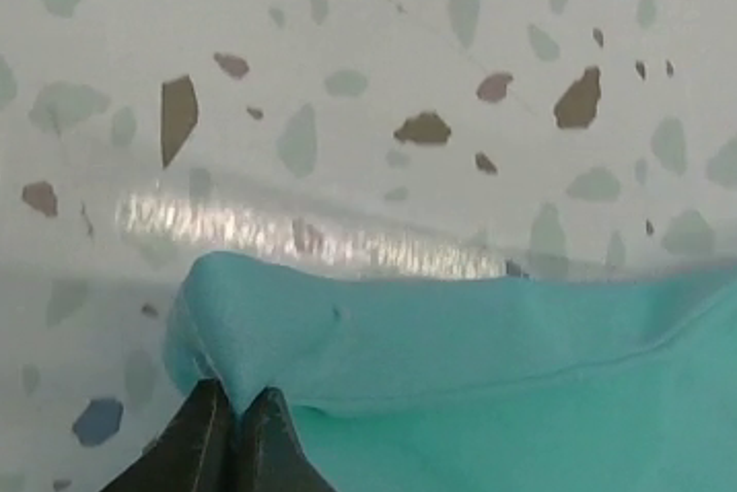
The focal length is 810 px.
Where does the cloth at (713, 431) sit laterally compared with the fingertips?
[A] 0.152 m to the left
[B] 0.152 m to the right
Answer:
[B] 0.152 m to the right
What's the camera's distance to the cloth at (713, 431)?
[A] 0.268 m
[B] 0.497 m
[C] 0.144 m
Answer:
[A] 0.268 m
